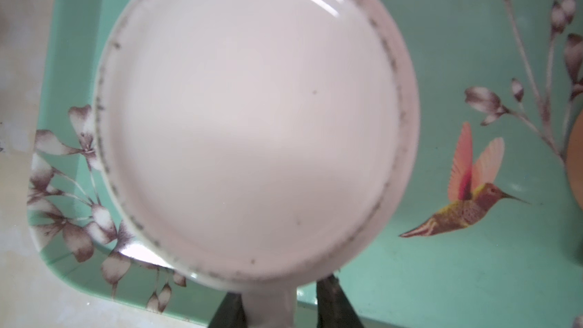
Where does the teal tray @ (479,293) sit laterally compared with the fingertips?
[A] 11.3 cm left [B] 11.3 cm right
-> [B]
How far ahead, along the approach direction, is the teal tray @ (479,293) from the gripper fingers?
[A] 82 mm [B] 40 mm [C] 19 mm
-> [C]
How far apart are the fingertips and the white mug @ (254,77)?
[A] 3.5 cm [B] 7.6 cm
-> [B]
